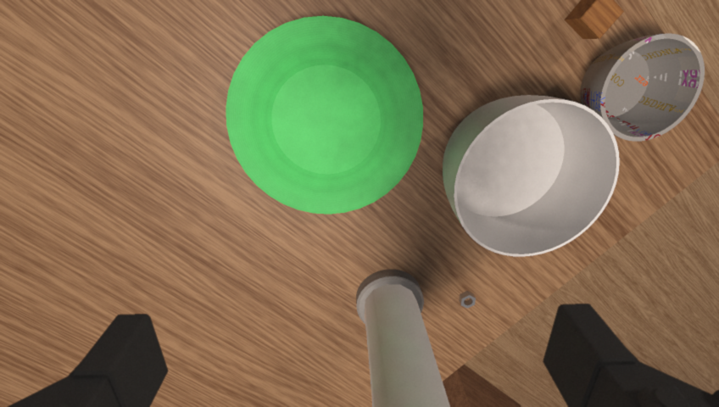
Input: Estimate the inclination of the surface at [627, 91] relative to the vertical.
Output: 90°
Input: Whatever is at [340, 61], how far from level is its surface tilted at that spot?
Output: 21°
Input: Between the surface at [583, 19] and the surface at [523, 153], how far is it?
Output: 5.7 inches
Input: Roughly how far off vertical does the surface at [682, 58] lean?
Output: 8°
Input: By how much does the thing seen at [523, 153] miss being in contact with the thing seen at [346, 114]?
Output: 1.2 inches
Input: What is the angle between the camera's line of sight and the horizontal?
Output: 67°
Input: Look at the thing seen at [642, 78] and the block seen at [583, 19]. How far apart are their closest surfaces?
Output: 0.8 inches
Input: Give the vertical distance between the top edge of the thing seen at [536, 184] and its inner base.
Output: 3.1 inches
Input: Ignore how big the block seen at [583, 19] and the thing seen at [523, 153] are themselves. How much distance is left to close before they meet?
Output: 2.7 inches
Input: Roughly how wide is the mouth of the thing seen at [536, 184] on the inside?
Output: 6.3 inches
